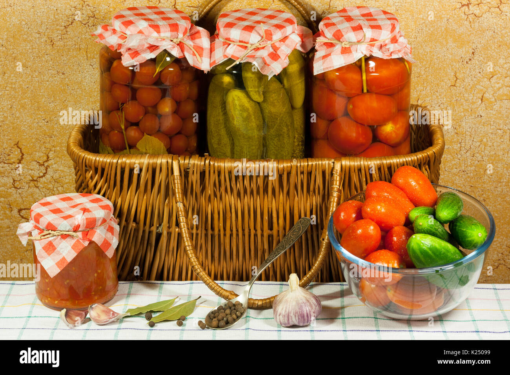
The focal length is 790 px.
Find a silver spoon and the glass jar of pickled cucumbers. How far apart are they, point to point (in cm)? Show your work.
Silver spoon: pixel (268, 260), depth ≈ 87.8 cm
Glass jar of pickled cucumbers: pixel (257, 110), depth ≈ 90.4 cm
Difference in the image plane ≈ 16.8 cm
Depth difference = 90.4 − 87.8 = 2.6 cm
Straight-line distance = √(difference in the image plane² + depth difference²) = √(16.8² + 2.6²) = 17.0 cm
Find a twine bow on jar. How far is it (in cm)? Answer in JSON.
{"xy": [251, 45], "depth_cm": 88.1}
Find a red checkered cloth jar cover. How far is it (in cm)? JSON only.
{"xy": [156, 35], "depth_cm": 88.2}
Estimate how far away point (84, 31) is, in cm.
102.7
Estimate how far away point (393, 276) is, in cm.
78.2
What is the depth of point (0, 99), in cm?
105.3
